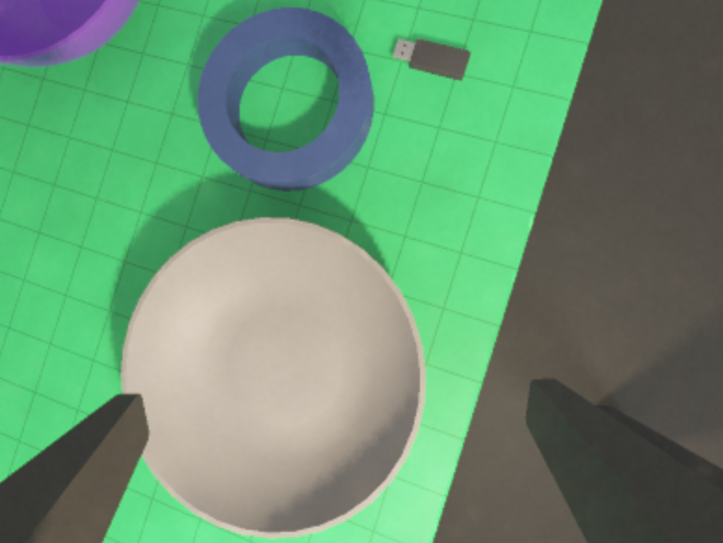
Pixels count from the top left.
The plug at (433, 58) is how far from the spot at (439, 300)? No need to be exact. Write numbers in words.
Sixteen centimetres
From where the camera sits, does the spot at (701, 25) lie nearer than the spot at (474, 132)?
No
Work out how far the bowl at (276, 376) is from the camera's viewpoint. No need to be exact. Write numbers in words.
Thirty-one centimetres
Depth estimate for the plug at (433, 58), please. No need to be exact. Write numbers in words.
Thirty-one centimetres
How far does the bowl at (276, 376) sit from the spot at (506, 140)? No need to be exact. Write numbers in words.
Twenty-one centimetres
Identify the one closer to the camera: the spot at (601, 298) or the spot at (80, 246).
The spot at (80, 246)
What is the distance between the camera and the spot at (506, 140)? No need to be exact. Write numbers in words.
Thirty-one centimetres
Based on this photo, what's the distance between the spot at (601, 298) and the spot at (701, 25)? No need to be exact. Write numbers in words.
Fifty-seven centimetres
